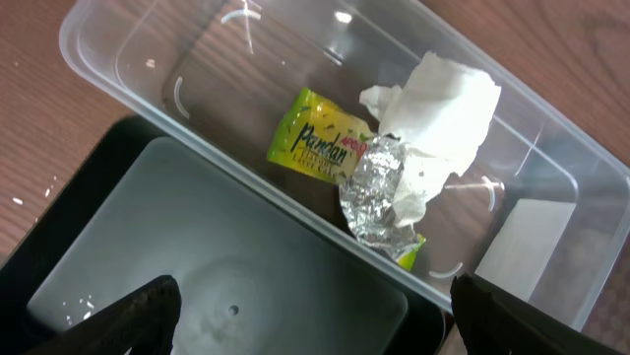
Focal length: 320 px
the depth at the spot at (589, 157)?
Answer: Roughly 7.7 inches.
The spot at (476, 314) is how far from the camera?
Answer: Roughly 3.3 inches.
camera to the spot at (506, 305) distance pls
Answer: Roughly 2.8 inches.
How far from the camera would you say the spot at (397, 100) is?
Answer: Roughly 8.5 inches.
